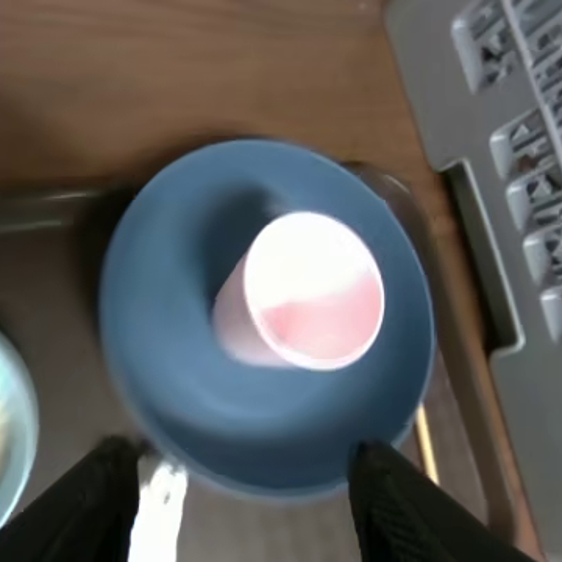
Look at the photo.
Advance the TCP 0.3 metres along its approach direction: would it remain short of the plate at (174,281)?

No

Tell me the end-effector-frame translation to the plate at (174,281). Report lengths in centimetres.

Move the gripper 3.9 centimetres to the left, 6.3 centimetres down and 20.5 centimetres forward.

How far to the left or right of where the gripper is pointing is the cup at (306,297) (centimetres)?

About 3.3 centimetres to the right, I think.

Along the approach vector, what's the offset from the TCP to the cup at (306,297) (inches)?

5.7 inches ahead.

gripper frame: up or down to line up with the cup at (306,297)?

In gripper coordinates, pointing straight at the cup at (306,297) requires the gripper to move down.

